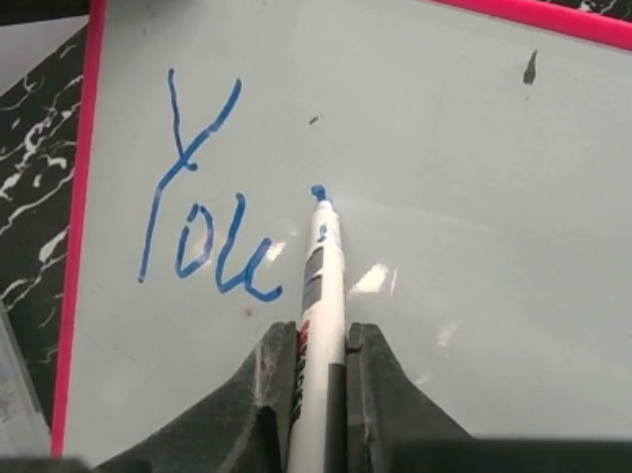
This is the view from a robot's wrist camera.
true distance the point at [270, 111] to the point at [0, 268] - 33cm.
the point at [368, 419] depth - 9cm.
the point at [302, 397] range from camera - 12cm.
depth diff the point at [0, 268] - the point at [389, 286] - 27cm.
